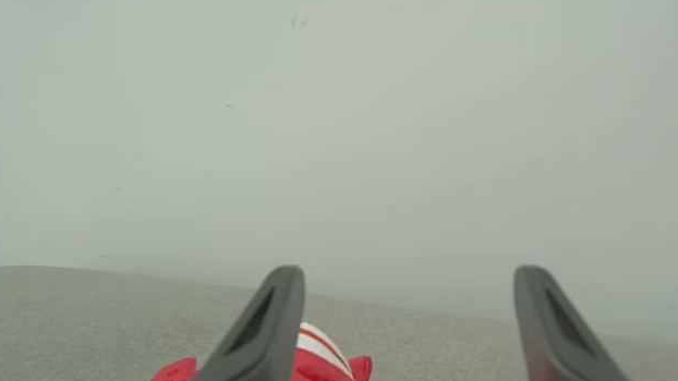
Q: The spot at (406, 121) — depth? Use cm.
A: 60.0 centimetres
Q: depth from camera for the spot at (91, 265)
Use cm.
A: 86.9 centimetres
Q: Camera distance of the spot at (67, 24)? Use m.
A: 0.756 metres
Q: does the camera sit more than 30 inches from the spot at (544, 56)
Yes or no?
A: No
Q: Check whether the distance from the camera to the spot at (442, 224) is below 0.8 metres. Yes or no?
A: Yes
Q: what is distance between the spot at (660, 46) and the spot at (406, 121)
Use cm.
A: 26.1 centimetres
